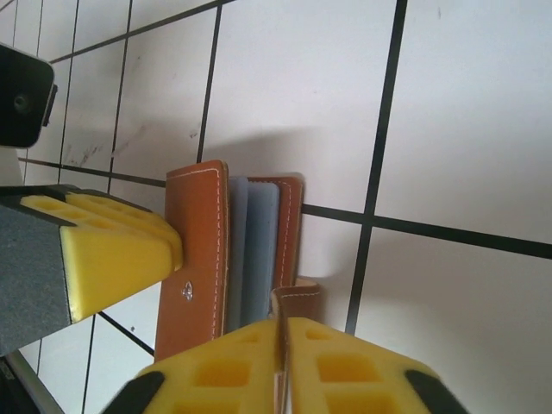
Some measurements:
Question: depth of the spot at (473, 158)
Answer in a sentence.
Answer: The depth of the spot at (473, 158) is 0.102 meters.

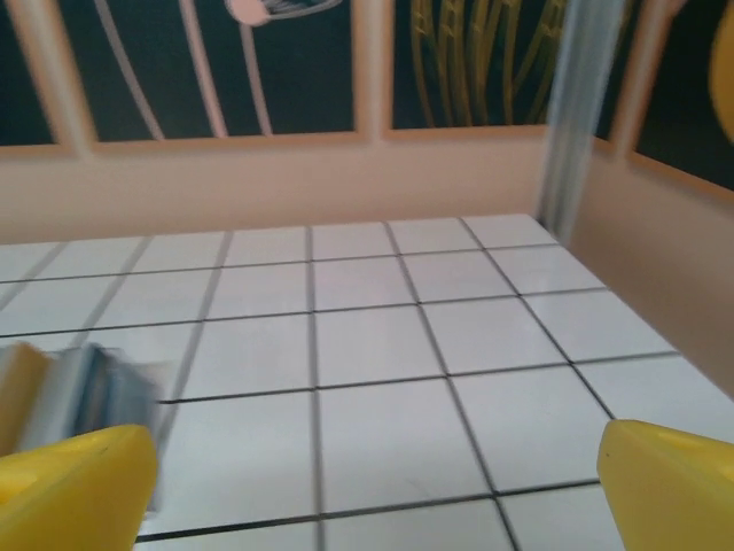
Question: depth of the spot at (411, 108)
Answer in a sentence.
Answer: The depth of the spot at (411, 108) is 0.556 meters.

